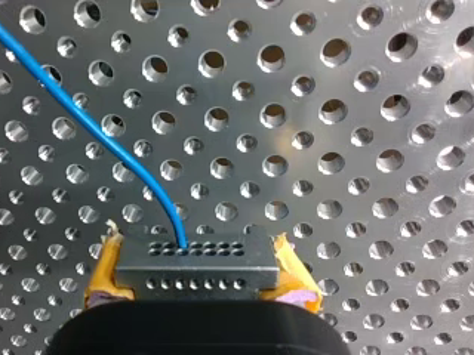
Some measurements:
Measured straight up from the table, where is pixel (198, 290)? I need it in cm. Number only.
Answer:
7.0
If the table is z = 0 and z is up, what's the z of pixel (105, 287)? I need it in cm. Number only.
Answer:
7.3
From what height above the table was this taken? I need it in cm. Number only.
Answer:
15.3
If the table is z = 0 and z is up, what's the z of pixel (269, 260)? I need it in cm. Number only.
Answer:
6.4
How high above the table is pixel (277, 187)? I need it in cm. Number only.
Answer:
0.0
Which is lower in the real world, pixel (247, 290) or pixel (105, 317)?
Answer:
pixel (247, 290)
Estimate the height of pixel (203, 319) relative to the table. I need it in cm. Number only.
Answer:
9.6
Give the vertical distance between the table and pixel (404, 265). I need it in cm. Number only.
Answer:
0.0
